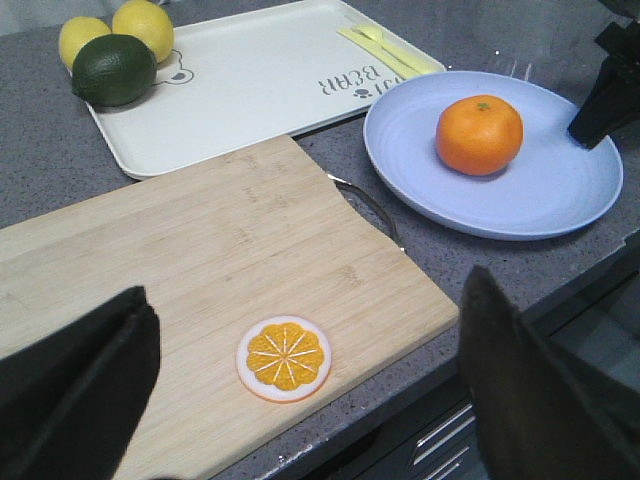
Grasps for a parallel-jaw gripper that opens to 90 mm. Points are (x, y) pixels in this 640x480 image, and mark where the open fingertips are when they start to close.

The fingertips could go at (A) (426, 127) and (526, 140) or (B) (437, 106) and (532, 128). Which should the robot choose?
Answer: A

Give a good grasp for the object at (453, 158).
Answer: [[427, 126], [528, 150]]

